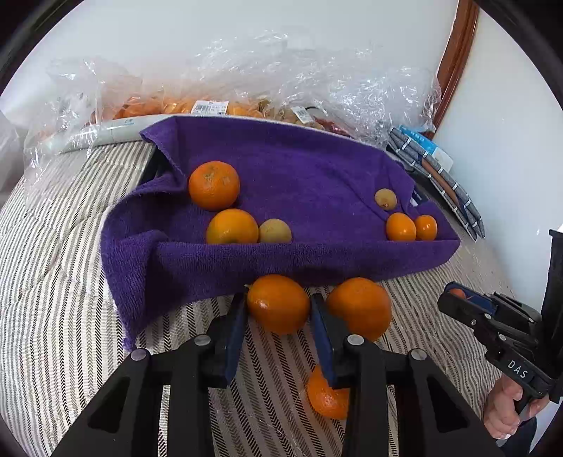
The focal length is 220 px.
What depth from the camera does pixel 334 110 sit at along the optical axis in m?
0.324

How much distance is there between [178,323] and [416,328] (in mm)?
180

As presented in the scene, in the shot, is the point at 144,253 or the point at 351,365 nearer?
the point at 351,365

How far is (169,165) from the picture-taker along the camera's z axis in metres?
0.161

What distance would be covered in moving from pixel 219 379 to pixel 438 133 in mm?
807

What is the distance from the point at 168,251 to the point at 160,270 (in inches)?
0.44

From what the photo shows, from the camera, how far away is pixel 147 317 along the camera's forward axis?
0.101m

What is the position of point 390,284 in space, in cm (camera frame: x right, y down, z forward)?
(10.0, 3.6, 17.2)

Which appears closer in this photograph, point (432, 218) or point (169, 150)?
point (169, 150)

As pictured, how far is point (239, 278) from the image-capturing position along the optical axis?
0.399 feet

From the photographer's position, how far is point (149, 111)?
25.4 centimetres

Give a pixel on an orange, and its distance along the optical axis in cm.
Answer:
[278, 308], 10.6 cm

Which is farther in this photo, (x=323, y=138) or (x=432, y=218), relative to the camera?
(x=323, y=138)

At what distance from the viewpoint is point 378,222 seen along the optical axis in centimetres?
21.8

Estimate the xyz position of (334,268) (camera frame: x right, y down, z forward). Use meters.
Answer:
(0.037, 0.016, 0.138)

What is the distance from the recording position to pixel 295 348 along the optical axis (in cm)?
12.0

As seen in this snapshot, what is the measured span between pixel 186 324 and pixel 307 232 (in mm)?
116

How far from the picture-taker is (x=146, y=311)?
9.7 cm

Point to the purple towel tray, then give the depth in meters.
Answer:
[317, 257], 0.129 meters
